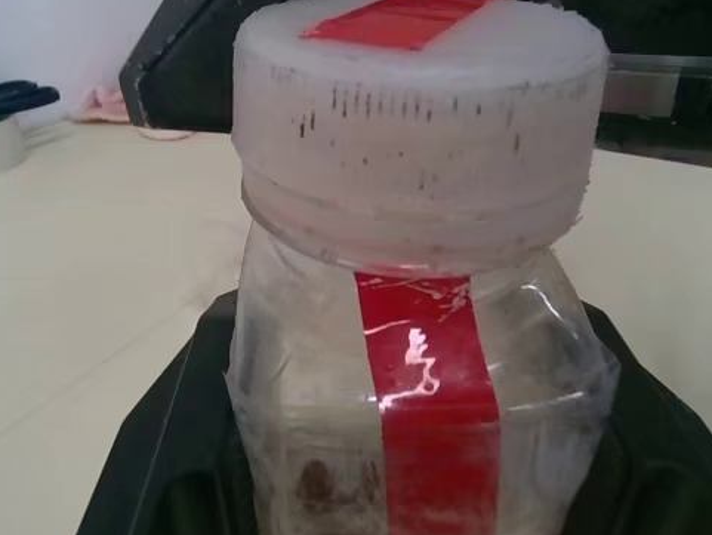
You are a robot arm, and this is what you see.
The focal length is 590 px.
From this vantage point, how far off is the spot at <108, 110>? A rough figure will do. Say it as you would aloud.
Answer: Twenty-six inches
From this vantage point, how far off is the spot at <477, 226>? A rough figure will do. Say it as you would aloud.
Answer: Two inches
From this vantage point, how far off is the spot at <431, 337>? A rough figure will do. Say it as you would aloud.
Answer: Two inches
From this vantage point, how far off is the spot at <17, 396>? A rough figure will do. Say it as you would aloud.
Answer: Eleven inches
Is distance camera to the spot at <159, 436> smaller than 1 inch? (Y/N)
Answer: N
